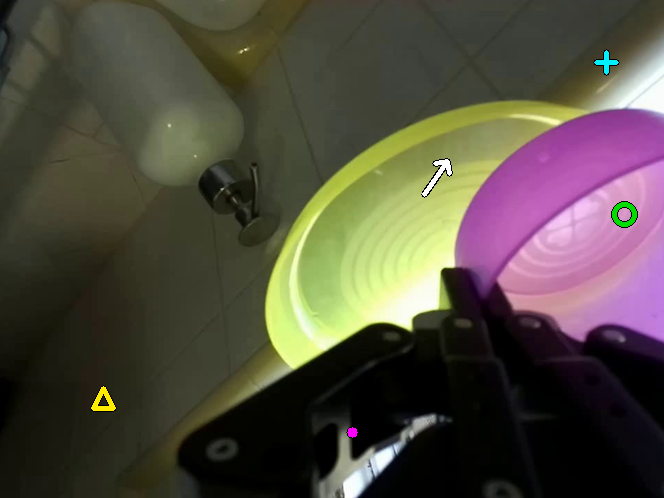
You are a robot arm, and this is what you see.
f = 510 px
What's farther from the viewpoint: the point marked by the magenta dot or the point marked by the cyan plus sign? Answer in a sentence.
In terms of distance to the camera, between the point marked by the magenta dot and the point marked by the cyan plus sign the larger belongs to the point marked by the cyan plus sign.
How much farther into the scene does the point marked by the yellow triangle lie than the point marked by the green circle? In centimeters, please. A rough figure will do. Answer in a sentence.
The camera's distance to the point marked by the yellow triangle is greater than its distance to the point marked by the green circle by 26 centimetres.
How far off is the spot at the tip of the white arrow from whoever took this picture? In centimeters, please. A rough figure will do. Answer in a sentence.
The z-distance from the camera to the spot at the tip of the white arrow is 20 centimetres.
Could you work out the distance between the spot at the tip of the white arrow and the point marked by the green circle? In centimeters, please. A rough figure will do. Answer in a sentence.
The distance of the spot at the tip of the white arrow from the point marked by the green circle is about 7 centimetres.
